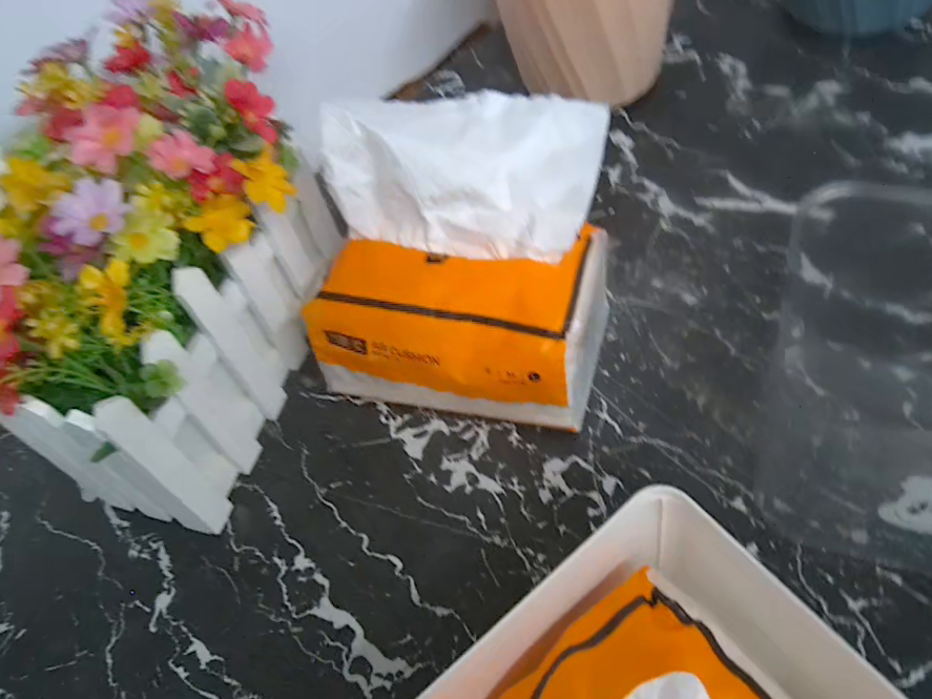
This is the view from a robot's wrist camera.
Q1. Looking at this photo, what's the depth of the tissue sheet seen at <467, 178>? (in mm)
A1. approx. 353 millimeters

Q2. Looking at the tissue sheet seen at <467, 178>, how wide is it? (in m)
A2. approx. 0.078 meters

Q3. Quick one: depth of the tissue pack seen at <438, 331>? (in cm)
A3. approx. 36.4 centimeters

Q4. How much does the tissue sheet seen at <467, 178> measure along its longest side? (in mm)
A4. approx. 139 millimeters

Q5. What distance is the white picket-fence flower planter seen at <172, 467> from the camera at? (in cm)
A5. approx. 35.8 centimeters

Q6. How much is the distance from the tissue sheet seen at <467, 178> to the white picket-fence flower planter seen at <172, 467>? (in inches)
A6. approx. 8.0 inches

